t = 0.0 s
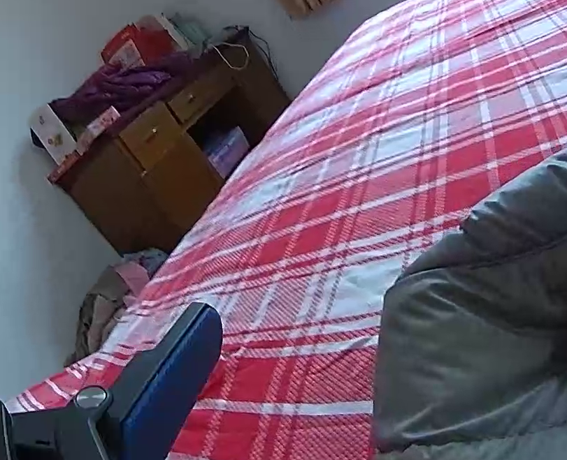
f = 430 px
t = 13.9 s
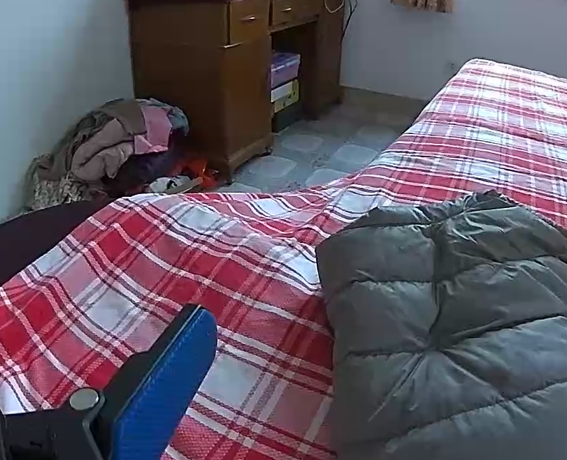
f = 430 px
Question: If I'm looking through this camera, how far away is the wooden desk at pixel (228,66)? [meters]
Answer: 1.597

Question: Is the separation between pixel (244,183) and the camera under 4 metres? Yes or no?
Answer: yes

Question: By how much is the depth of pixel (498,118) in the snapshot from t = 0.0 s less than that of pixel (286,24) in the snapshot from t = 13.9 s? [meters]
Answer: 1.562

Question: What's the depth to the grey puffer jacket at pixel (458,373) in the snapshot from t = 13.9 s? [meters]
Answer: 0.205

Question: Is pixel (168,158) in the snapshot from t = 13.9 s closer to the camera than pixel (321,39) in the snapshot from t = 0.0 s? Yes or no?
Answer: yes

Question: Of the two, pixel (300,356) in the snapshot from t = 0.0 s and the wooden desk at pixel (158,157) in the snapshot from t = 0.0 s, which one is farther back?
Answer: wooden desk at pixel (158,157) in the snapshot from t = 0.0 s

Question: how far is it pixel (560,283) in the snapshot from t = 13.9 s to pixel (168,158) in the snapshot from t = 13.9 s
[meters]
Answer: 1.601

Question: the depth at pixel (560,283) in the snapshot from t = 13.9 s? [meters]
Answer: 0.247

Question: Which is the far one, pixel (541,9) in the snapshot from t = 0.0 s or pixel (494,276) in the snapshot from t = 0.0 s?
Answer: pixel (541,9) in the snapshot from t = 0.0 s

